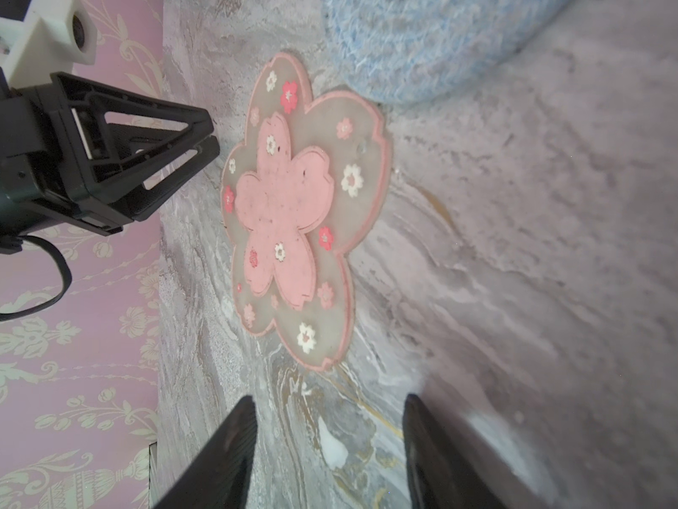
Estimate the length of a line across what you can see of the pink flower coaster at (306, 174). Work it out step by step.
True size ≈ 12.7 cm
Edge pixels: (268, 331), (325, 93)
Apparent size = √((325 - 268)² + (331 - 93)²) = 245 px
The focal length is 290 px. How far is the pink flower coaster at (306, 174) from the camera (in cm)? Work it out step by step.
Depth = focal length × true size / apparent size = 290 × 12.7 / 245 = 15.0 cm
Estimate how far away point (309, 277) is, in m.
0.143
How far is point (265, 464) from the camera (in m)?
0.186
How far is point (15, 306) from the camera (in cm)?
38.2
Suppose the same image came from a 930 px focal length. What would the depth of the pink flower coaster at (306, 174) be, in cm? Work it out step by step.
Depth = focal length × true size / apparent size = 930 × 12.7 / 245 = 48.2 cm
